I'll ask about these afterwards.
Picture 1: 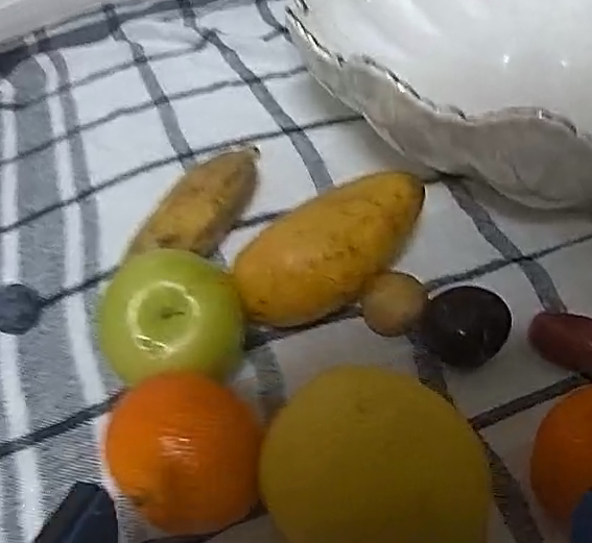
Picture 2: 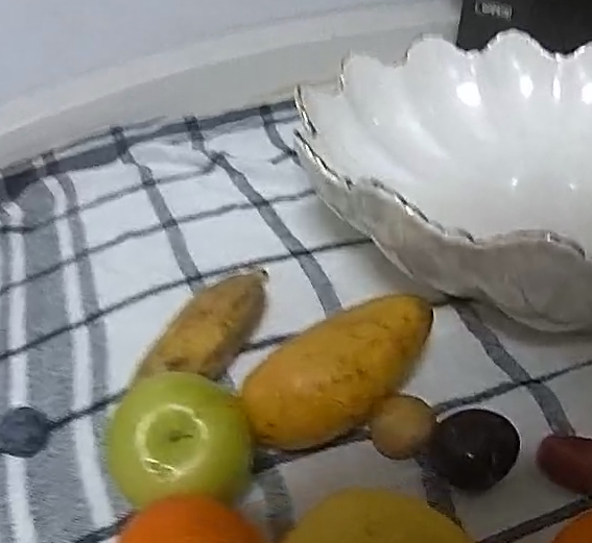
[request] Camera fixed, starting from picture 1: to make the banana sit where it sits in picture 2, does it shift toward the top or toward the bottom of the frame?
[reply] Toward the bottom.
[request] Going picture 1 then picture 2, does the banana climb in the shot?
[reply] No.
